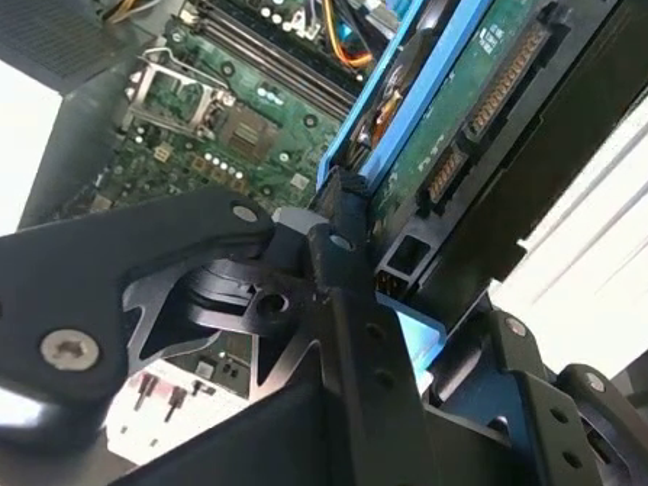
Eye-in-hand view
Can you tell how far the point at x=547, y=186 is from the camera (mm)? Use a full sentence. From the lens, the point at x=547, y=186 is about 108 mm away.
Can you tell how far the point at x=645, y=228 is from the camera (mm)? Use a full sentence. From the lens, the point at x=645, y=228 is about 502 mm away.
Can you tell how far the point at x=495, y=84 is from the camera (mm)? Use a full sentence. From the lens, the point at x=495, y=84 is about 105 mm away.
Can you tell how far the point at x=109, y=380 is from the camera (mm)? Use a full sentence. From the lens, the point at x=109, y=380 is about 67 mm away.
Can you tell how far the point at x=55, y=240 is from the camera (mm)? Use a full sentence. From the lens, the point at x=55, y=240 is about 83 mm away.
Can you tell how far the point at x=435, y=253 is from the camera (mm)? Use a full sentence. From the lens, the point at x=435, y=253 is about 123 mm away.
